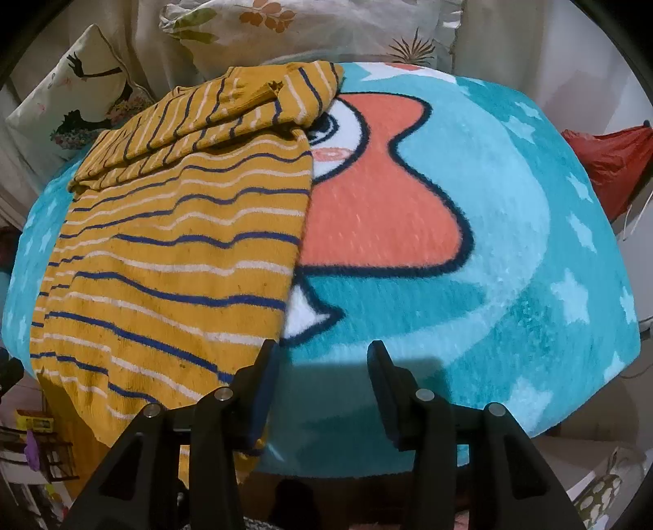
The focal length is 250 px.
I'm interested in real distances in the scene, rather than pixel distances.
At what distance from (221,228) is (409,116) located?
0.234 m

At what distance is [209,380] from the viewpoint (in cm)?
13.0

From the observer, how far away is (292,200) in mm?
181

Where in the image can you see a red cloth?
(608,159)

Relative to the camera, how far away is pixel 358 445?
4.85 inches

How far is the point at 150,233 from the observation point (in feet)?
0.583

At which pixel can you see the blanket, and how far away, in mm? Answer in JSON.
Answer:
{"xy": [509, 253], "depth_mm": 157}

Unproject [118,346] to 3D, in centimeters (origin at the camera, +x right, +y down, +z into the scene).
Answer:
(-14.6, 4.7, 13.0)

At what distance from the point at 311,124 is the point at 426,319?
22.7cm

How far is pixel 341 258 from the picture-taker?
171 millimetres

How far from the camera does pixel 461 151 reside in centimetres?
19.8

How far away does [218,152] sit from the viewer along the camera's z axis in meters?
0.217

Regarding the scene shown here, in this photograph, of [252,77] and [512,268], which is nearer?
[512,268]

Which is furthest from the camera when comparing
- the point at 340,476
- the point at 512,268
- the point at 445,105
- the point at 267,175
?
the point at 445,105

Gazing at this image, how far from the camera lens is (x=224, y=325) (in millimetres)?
143

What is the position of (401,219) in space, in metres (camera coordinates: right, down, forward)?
(0.059, -0.046, 0.179)

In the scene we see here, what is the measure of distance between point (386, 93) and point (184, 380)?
1.215 ft

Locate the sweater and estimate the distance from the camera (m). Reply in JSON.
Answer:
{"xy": [176, 253], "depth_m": 0.165}

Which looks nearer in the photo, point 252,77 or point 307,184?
point 307,184

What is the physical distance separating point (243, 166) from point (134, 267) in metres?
0.128
